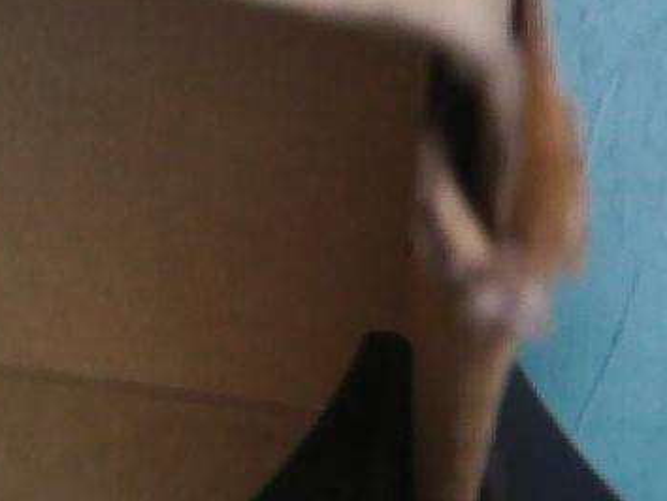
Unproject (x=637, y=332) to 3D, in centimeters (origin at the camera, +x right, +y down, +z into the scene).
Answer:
(7.4, 2.0, 22.4)

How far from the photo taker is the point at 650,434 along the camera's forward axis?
0.741ft

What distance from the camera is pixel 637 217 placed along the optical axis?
0.222 meters

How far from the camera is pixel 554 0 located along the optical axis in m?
0.218

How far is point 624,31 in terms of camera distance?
0.218 m

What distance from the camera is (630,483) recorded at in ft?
0.746

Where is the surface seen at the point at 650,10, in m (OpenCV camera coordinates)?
(0.077, -0.058, 0.217)

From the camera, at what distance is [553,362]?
0.743ft

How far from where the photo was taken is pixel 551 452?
0.091 m

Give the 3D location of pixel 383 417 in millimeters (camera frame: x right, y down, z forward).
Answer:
(5, 17, 97)

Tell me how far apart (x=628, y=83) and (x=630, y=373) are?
0.232 feet

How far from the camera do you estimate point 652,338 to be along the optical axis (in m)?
0.224

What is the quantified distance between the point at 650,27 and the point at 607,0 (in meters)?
0.012

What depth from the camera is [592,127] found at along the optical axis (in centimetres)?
22.0
